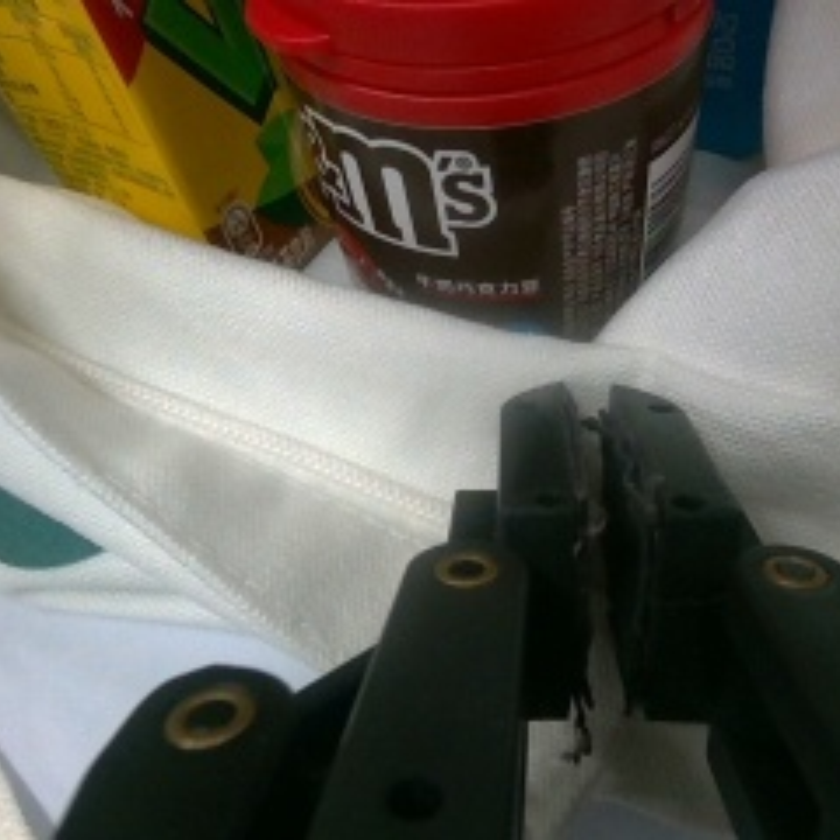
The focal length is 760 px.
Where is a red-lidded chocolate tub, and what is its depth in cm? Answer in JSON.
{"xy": [505, 173], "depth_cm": 10.0}
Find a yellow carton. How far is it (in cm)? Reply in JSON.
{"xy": [99, 106], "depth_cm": 12.5}
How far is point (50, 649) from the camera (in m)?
0.121
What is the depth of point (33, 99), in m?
0.133
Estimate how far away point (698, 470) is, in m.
0.078
